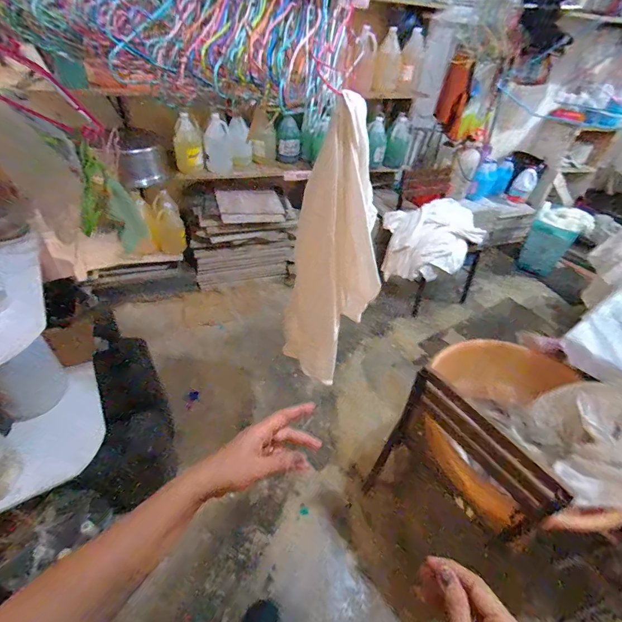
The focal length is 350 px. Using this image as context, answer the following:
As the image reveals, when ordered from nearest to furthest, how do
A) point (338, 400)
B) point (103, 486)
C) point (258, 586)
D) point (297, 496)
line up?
point (103, 486) < point (258, 586) < point (297, 496) < point (338, 400)

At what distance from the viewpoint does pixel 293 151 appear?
2271mm

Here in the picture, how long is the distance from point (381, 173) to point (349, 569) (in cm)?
223.3

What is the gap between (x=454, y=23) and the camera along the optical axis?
2068mm

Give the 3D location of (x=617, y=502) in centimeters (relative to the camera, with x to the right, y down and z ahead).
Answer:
(72.1, 45.1, 83.0)

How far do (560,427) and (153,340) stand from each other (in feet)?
6.293

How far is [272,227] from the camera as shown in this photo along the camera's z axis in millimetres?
2264

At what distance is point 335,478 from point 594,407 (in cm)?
93.5

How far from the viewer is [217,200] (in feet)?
7.211

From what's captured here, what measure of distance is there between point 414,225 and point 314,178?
5.275 ft

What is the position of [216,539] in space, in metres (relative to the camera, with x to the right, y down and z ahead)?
(-0.342, 0.831, 1.284)

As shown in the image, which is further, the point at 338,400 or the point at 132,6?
the point at 338,400

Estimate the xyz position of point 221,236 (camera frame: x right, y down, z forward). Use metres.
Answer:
(-0.571, -0.478, 2.263)

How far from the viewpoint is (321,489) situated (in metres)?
1.415

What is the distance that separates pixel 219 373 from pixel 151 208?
3.415 feet

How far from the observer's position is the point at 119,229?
1911mm

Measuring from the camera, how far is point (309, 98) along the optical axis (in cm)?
199.8

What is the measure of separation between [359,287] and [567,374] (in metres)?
0.836

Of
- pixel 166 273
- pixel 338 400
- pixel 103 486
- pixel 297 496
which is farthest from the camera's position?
pixel 166 273

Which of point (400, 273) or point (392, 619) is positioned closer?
point (392, 619)

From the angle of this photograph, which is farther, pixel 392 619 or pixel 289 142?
pixel 289 142

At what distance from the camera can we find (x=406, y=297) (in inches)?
89.20

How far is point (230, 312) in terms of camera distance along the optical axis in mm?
2147
